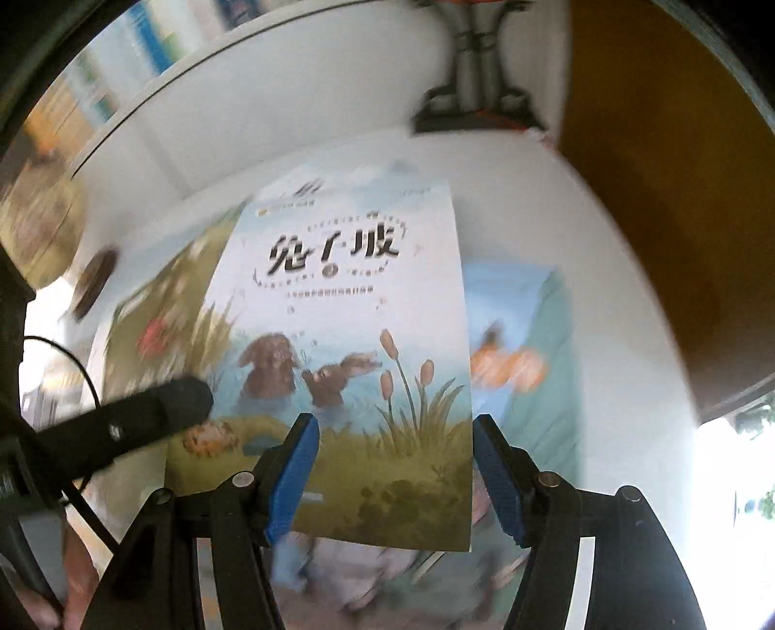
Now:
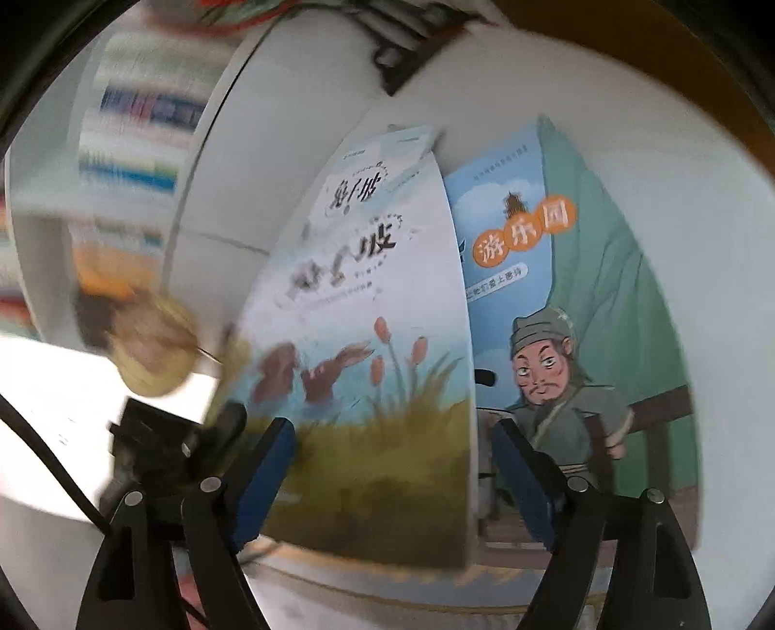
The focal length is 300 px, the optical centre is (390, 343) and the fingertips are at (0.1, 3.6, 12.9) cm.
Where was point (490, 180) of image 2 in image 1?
[484, 294]
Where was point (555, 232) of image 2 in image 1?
[521, 385]
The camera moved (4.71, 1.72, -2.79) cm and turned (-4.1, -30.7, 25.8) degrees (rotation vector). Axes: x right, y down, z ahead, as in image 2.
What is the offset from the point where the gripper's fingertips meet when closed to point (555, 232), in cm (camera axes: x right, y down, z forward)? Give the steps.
In image 1: (521, 385)
Lens distortion: noticeable, but triangulation still works here
With the camera's turn undone = (521, 385) rotated by (4.1, 30.7, -25.8) degrees = (805, 234)
Parallax in x = 805 − 555 = 250 px
Pixels from centre = 805 − 390 = 415 px
Depth = (focal length × move right − pixels from centre × move ahead) ÷ parallax = (300 × 4.71 − 415 × (-2.79)) ÷ 250 = (1413 − (-1157.85)) ÷ 250 = 2570.85 ÷ 250 = 10.3 cm
Right of the camera ≈ 6.7 cm
Down from the camera ≈ -4.5 cm
From the fingertips = (right, down, depth) − fingertips = (6.7, -4.5, 10.3) − (0.1, 3.6, 12.9) = (6.6, -8.1, -2.6) cm
Between the fingers? no
